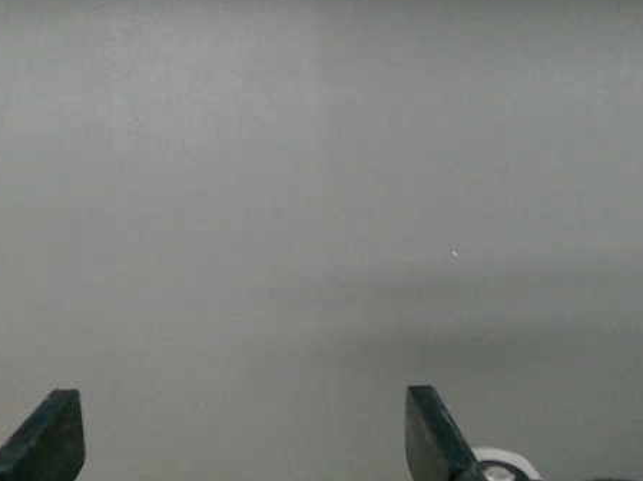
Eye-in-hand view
**How far from the camera would you say the spot at column 259, row 10 is?
a) 555 mm b) 990 mm**
a

**How far off is the spot at column 176, row 123 from whoever took this picture?
a) 568 mm b) 1246 mm**
a

**So how far away from us is the spot at column 467, row 299 in this picture?
a) 2417 mm b) 1530 mm c) 969 mm d) 613 mm**
d

**Compute the depth of the spot at column 277, row 178 in camera coordinates.
a) 1041 mm b) 582 mm**
b

**How far is the spot at column 79, row 7 to the spot at column 467, row 299?
a) 302 mm b) 178 mm c) 512 mm**
c

**Please report the distance between the lens and the spot at column 79, row 7.
a) 1503 mm b) 905 mm c) 545 mm**
c

**Estimate the camera's range to the spot at column 288, row 206.
a) 269 mm b) 1285 mm c) 123 mm d) 588 mm**
d

**Give me the range from the camera to the spot at column 105, row 332.
a) 973 mm b) 370 mm c) 1579 mm d) 600 mm**
d

